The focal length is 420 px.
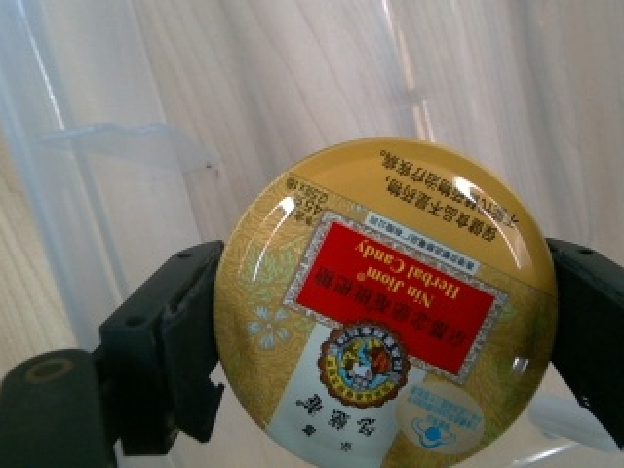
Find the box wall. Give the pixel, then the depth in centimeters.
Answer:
[78, 195], 16.9 centimeters

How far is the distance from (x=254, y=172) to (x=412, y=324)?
112mm

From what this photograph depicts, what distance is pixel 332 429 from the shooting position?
82mm

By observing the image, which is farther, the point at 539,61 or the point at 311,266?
the point at 539,61

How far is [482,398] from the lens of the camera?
0.261ft

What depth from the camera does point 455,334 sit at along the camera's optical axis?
0.079 m

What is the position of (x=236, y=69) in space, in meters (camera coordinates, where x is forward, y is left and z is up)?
(0.169, 0.029, 0.065)

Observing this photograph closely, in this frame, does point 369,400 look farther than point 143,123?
No

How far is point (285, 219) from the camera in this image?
8.0cm

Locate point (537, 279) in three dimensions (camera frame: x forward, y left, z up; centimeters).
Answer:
(7.8, -4.3, -0.9)

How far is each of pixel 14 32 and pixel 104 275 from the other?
94mm

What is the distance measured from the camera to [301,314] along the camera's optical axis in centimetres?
8.1

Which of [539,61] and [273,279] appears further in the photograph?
[539,61]

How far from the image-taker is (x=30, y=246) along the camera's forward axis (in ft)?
0.555

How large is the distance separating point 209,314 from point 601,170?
0.193m

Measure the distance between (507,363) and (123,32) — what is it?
0.170 meters

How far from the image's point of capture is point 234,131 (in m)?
0.171

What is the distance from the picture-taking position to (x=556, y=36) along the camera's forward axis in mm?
178

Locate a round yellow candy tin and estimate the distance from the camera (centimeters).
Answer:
[381,312], 8.0 centimeters
